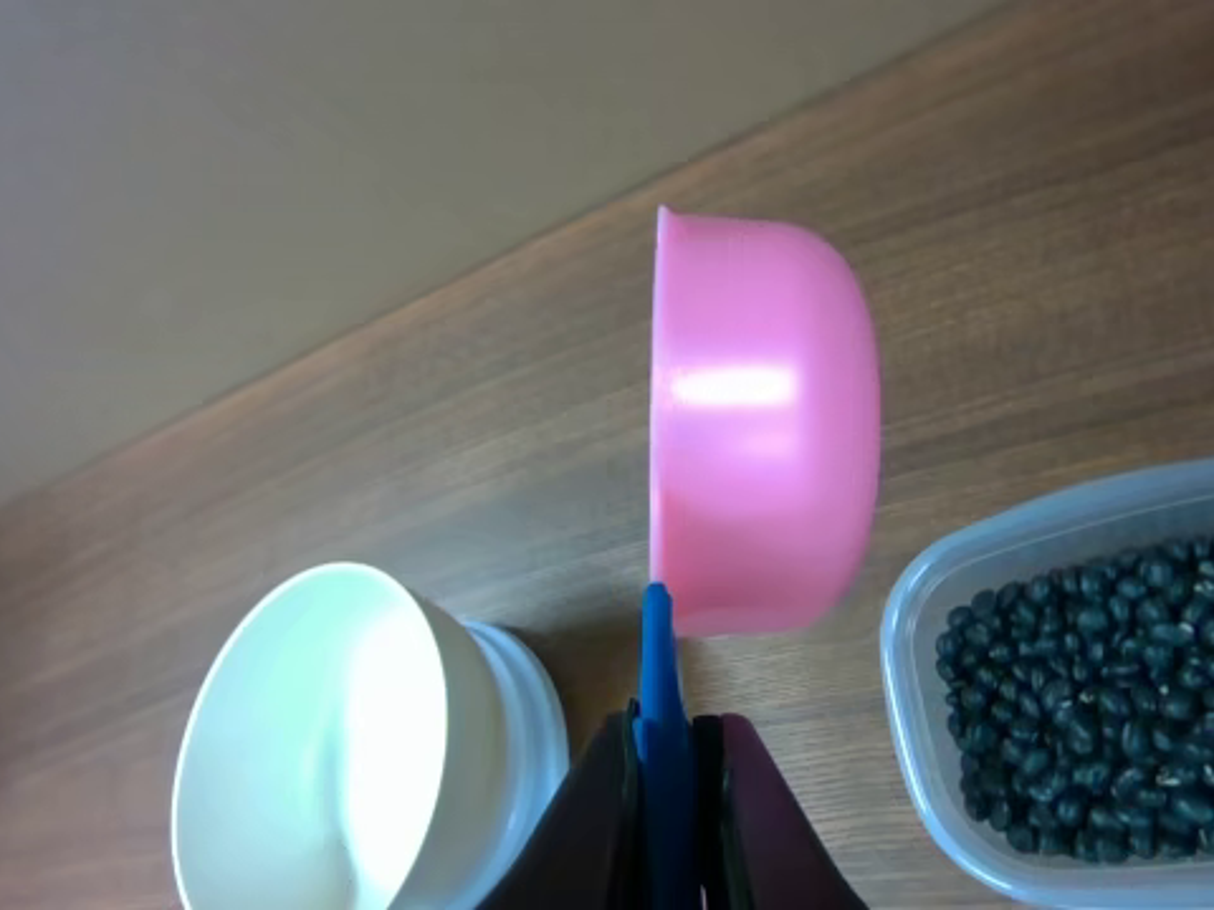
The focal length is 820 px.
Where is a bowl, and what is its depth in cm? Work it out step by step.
Location: (375, 757)
Edge pixels: (185, 736), (565, 736)
Size in the image = 565 - 185 = 380 px
Physical size ~ 18.1 cm
Depth = focal length * physical size / size in the image = 820 * 18.1 / 380 = 39.1 cm
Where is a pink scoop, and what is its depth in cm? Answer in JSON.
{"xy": [765, 393], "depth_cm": 10.8}
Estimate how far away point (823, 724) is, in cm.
34.9
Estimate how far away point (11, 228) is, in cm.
49.3
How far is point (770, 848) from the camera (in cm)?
6.3
